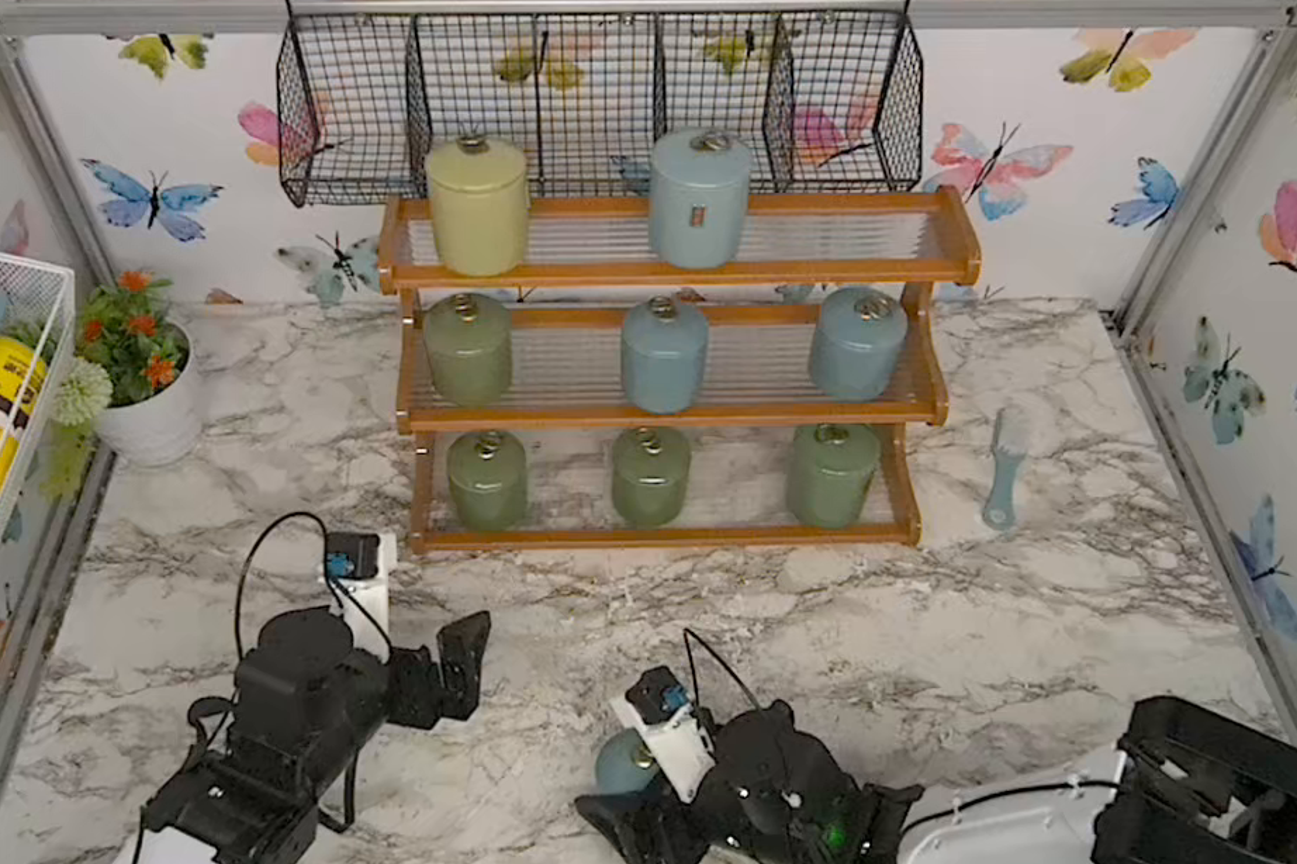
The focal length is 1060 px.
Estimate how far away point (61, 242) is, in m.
1.13
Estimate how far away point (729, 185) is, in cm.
82.2
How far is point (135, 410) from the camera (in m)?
1.01
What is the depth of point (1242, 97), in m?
1.02
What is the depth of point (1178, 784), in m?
0.52
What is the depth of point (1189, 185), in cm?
111.7
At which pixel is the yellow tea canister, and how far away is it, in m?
(480, 185), 0.809 m
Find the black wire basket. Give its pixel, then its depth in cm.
(819, 73), 99.0 cm
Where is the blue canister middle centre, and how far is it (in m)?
(664, 338), 0.914 m
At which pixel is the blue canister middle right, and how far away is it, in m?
(855, 339), 0.916 m
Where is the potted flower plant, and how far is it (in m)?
(131, 384), 1.033 m
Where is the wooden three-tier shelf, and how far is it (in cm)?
(607, 369), 96.1 cm
